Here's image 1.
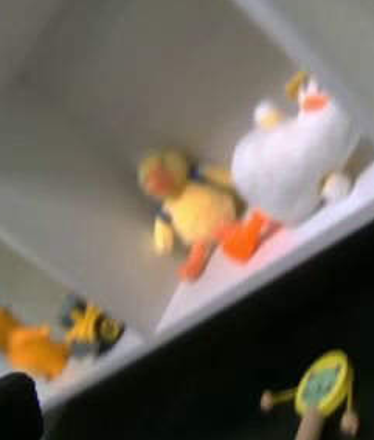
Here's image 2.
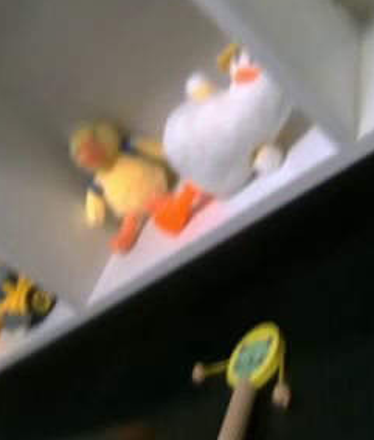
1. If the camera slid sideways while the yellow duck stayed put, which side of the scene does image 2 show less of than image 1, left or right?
left
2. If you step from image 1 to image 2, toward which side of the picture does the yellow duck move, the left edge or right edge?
left edge
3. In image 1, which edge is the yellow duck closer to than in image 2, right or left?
right
